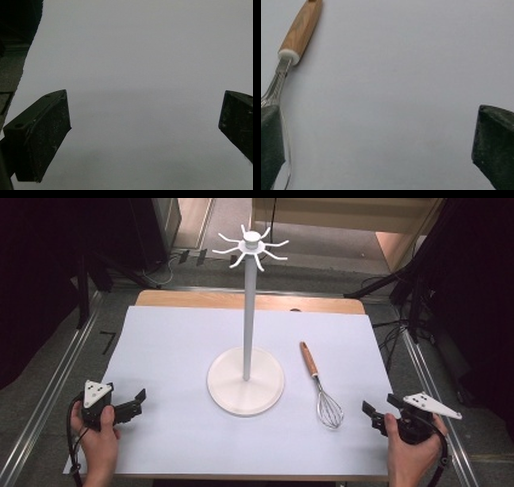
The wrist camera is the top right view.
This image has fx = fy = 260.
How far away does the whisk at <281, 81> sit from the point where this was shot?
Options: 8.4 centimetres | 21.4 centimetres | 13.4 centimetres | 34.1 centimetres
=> 21.4 centimetres
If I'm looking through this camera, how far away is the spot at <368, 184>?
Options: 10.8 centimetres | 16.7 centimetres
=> 16.7 centimetres
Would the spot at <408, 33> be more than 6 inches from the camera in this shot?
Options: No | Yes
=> Yes
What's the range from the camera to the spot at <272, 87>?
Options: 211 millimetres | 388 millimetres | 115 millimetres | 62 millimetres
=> 211 millimetres
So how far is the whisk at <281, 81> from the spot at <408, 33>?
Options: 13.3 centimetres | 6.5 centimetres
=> 13.3 centimetres
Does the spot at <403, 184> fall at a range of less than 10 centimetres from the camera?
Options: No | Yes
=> No
